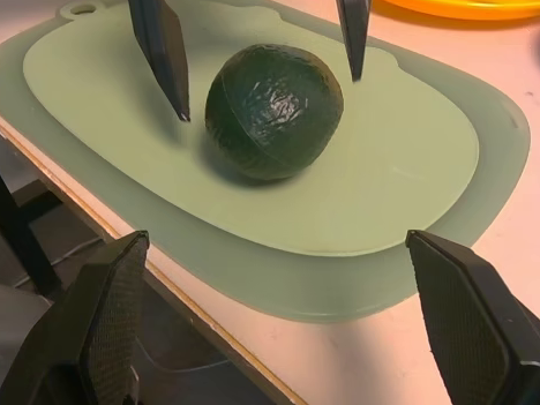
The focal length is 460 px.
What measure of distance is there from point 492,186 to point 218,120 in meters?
0.139

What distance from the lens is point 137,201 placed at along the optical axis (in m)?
0.221

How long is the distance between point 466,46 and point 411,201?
169 mm

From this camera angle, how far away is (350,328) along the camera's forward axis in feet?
0.578

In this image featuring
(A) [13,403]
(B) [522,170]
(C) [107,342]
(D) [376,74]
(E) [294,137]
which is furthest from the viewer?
(D) [376,74]

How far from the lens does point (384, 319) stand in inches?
7.07

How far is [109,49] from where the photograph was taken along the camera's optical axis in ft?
1.047

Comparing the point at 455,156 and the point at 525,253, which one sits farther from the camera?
the point at 455,156

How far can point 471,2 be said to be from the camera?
33.2 cm

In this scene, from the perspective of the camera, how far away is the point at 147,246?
0.424ft

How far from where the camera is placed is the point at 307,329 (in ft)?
0.575

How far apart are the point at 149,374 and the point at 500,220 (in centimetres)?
95.4

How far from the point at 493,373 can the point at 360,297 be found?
0.331 ft

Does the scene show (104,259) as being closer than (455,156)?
Yes

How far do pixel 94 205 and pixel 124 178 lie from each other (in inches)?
0.85

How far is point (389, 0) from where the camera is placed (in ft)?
1.192

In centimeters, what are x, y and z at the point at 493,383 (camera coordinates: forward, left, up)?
(8.4, -4.1, -3.3)

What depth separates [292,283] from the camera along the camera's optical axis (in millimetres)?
190

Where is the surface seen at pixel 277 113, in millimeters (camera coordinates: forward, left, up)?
(194, -3, 37)

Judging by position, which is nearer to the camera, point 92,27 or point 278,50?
point 278,50

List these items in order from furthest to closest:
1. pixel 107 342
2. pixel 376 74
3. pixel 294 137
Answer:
1. pixel 376 74
2. pixel 294 137
3. pixel 107 342

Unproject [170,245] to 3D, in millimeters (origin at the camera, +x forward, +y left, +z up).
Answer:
(203, 45, -19)

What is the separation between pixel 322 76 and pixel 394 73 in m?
0.114
